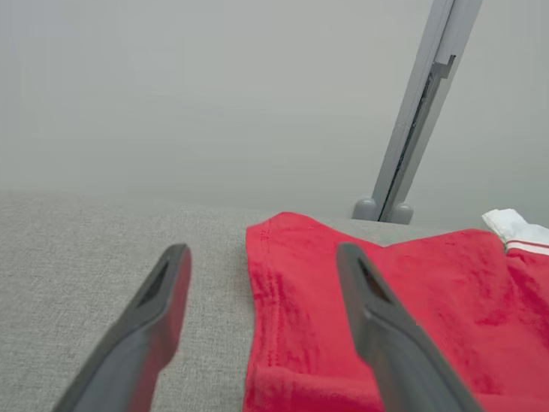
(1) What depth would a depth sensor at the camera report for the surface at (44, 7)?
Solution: 550 mm
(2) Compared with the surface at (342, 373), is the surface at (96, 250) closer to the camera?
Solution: Nope
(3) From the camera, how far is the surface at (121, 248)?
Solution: 280 mm
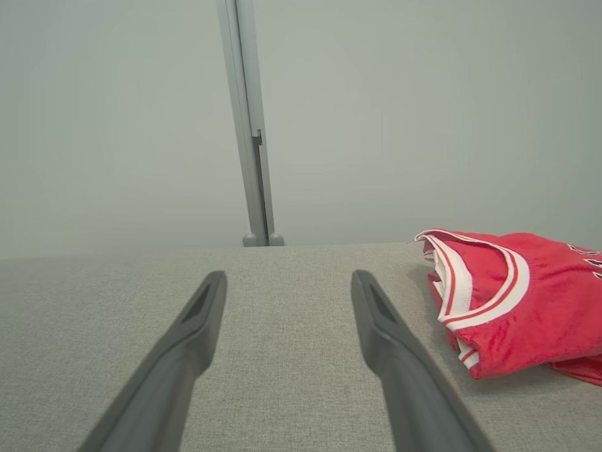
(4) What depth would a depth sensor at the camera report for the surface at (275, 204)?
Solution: 804 mm
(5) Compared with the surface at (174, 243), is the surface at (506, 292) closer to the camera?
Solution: Yep
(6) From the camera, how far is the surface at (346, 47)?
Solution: 659 mm
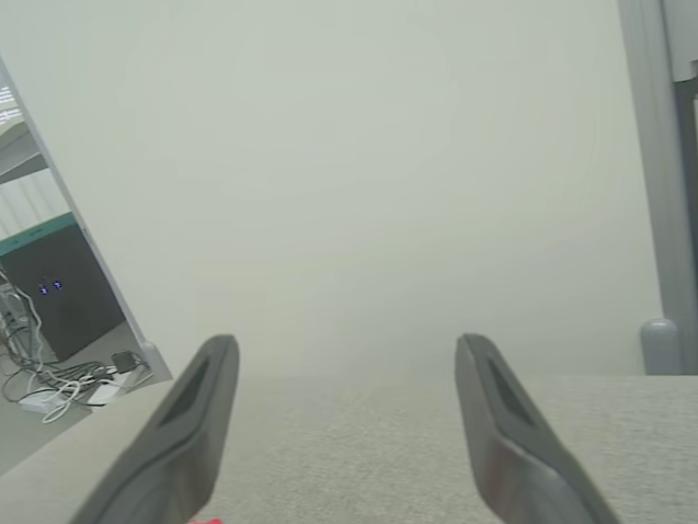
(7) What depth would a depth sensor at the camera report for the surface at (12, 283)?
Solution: 1747 mm
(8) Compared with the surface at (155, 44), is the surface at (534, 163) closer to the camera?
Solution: Yep
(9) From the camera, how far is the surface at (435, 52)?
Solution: 624 mm
